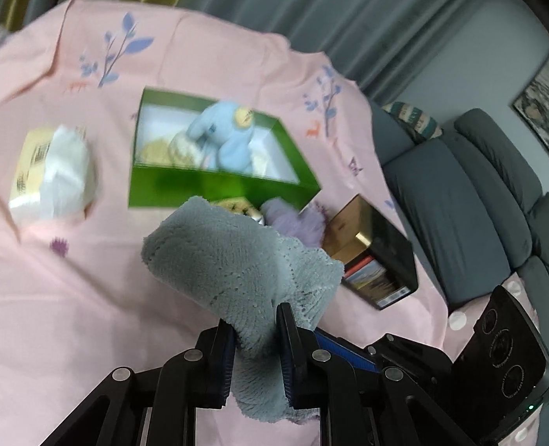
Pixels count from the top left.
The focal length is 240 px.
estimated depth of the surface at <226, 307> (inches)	3.7
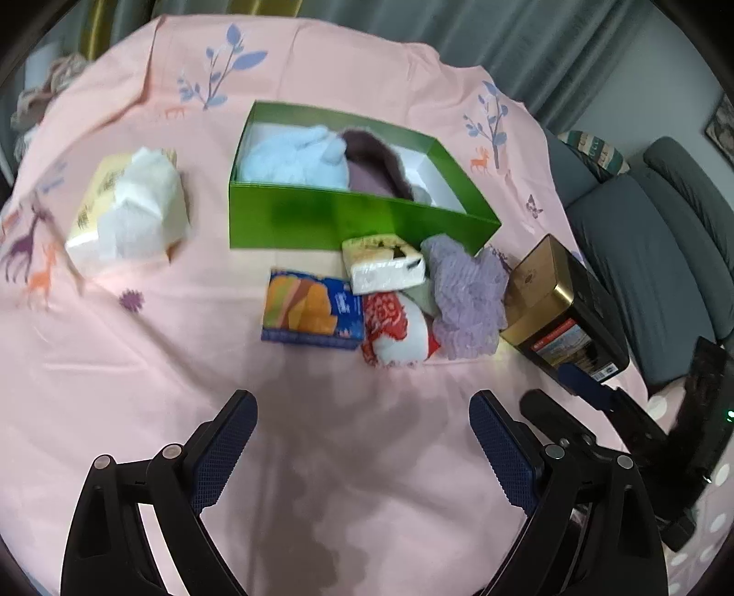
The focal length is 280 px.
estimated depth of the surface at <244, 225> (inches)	8.0
